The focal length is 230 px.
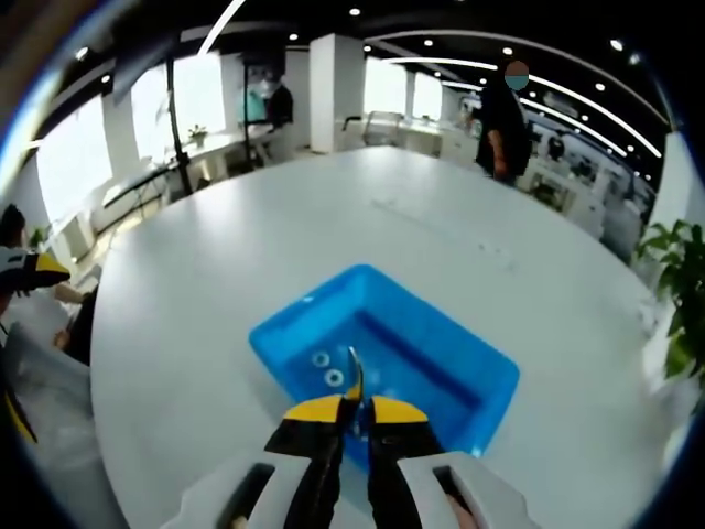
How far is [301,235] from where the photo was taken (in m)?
0.35

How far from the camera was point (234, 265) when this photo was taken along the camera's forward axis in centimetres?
29.2

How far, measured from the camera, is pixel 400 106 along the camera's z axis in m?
3.88

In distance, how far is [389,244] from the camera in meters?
0.34

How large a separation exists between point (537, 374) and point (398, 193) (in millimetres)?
442

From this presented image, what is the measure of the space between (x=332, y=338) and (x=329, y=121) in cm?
361.8

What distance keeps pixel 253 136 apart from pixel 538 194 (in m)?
4.26

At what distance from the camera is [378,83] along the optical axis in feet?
10.69

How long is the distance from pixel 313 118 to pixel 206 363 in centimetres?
392.2

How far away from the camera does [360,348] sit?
0.674 ft

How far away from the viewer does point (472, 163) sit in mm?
1906

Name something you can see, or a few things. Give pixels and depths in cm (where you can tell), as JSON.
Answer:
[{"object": "shallow blue plastic container", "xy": [463, 365], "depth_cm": 16.7}, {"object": "slim metal tweezers", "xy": [353, 381]}]

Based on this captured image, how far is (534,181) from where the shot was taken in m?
2.81

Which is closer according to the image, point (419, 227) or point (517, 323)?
point (517, 323)

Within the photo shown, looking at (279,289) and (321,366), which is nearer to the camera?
(321,366)

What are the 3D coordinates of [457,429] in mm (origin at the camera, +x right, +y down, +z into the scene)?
(83, 120, 147)

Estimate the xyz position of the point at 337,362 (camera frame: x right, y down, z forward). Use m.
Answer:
(-0.015, 0.071, 0.195)

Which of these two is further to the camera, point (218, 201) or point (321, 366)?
point (218, 201)
